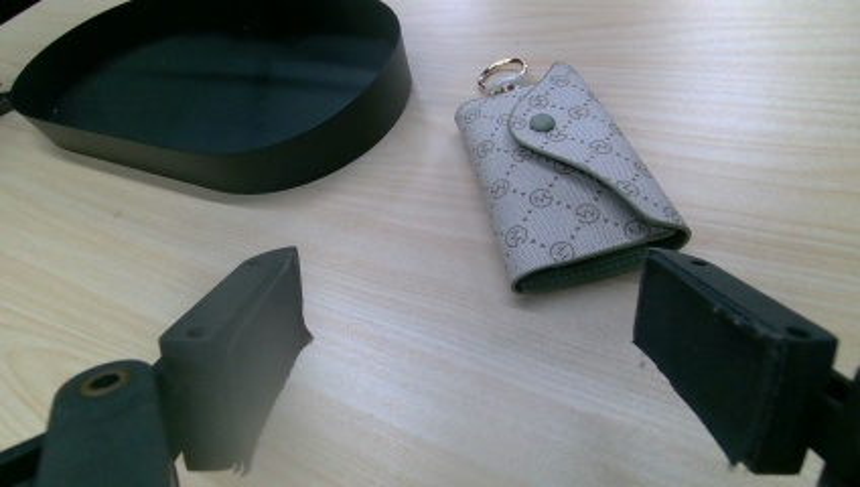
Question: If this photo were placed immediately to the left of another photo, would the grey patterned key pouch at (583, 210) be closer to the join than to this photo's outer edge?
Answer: yes

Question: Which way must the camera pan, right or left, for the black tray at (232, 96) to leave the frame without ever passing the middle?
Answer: right

